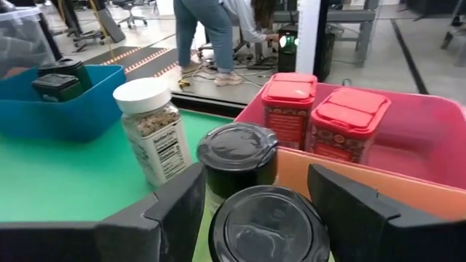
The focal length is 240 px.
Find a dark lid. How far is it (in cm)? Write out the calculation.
Location: (237, 148)
Endpoints: (197, 147), (276, 147)
Size in pixels = 276 − 197 = 79 px
Actual size ≈ 4.2 cm
Depth = focal length × actual size ÷ size in pixels = 240 × 4.2 ÷ 79 = 12.8 cm
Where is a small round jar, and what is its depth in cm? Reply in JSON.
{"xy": [151, 117], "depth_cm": 19.8}
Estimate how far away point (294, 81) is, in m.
0.241
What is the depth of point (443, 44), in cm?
279.8
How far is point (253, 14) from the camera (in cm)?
202.2
